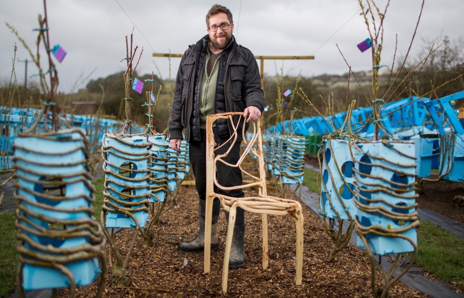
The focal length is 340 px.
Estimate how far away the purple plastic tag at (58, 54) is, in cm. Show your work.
Edge pixels: (53, 47), (63, 58)
Actual size ≈ 6.2 cm
Size in pixels = sqrt((63 - 53)^2 + (58 - 47)^2) = 15 px
Depth = focal length * actual size / size in pixels = 340 * 6.2 / 15 = 140.5 cm
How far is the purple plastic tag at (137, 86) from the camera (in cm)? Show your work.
Edge pixels: (135, 77), (140, 94)
Actual size ≈ 13.4 cm
Size in pixels = sqrt((140 - 135)^2 + (94 - 77)^2) = 18 px
Depth = focal length * actual size / size in pixels = 340 * 13.4 / 18 = 253.1 cm
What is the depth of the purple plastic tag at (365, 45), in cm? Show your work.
Edge pixels: (358, 48), (370, 40)
Actual size ≈ 8.4 cm
Size in pixels = sqrt((370 - 358)^2 + (48 - 40)^2) = 14 px
Depth = focal length * actual size / size in pixels = 340 * 8.4 / 14 = 204.0 cm
